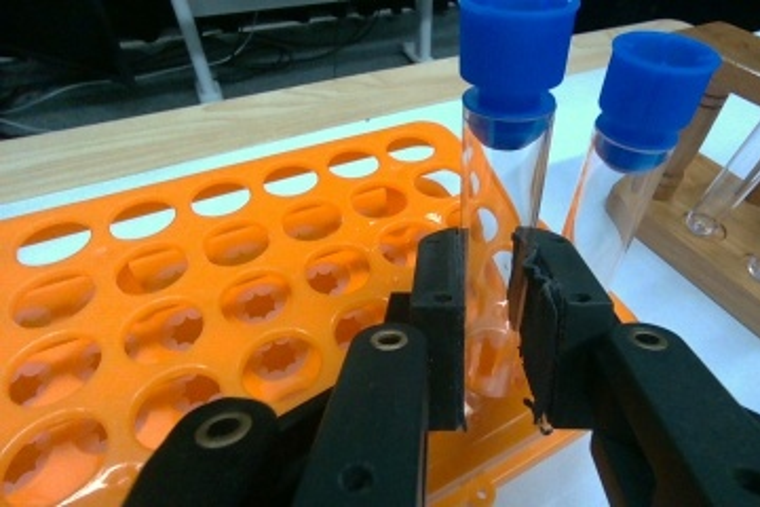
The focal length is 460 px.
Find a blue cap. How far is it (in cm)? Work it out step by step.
Position in the image: (663, 64)
Edges: (607, 78), (689, 120)
Apparent size = √((689 − 607)² + (120 − 78)²) = 92 px
True size ≈ 1.5 cm
Distance from the camera = focal length × true size / apparent size = 460 × 1.5 / 92 = 7.5 cm
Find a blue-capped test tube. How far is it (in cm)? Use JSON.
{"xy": [514, 30], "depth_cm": 5.3}
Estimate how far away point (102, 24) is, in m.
1.162
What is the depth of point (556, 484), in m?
0.139
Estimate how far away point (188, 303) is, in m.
0.118
